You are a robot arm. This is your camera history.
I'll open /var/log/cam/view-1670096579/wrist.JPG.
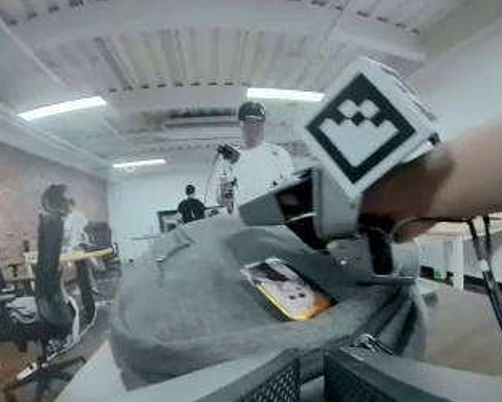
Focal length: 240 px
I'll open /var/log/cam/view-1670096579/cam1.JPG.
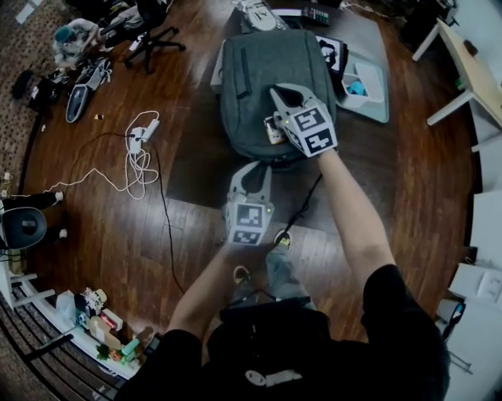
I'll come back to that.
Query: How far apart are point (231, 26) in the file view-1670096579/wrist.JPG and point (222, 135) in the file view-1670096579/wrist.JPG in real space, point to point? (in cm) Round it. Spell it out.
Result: two hundred eighty-six centimetres
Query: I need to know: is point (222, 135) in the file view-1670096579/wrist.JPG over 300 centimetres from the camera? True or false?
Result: true
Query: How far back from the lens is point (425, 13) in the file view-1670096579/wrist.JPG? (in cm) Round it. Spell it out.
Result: one hundred eighty-seven centimetres
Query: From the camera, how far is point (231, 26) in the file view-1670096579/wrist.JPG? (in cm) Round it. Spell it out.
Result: two hundred four centimetres
